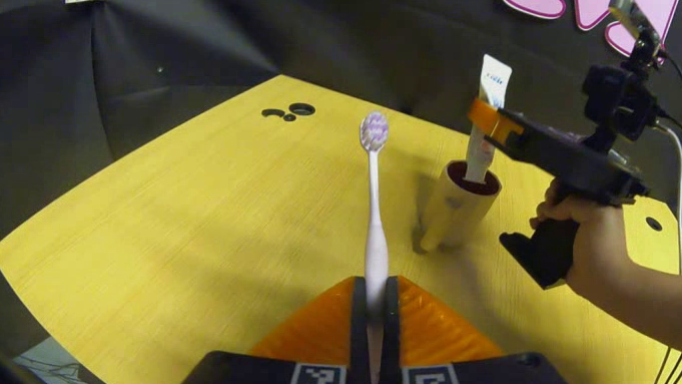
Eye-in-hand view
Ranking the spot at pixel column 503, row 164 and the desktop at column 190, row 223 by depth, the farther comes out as the spot at pixel column 503, row 164.
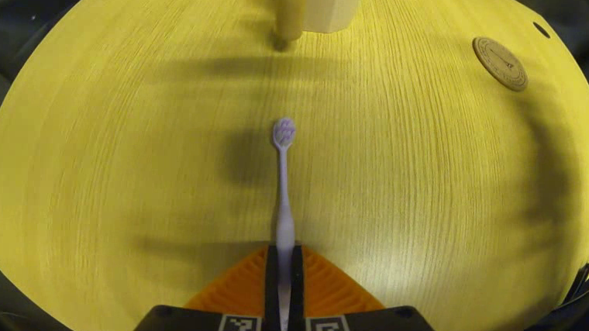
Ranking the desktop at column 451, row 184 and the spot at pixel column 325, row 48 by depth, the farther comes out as the spot at pixel column 325, row 48.
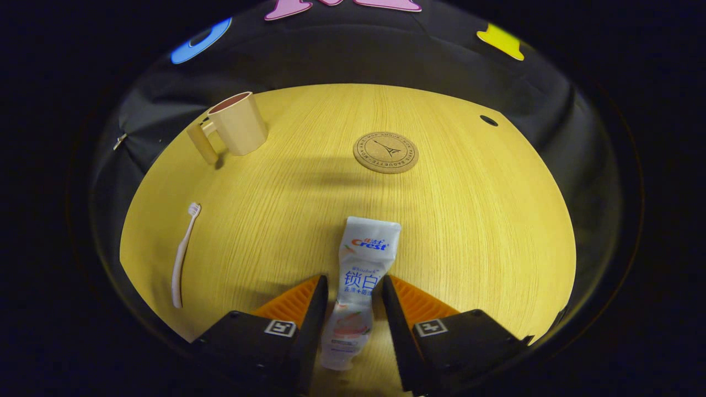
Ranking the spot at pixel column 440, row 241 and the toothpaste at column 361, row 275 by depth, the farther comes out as the spot at pixel column 440, row 241.
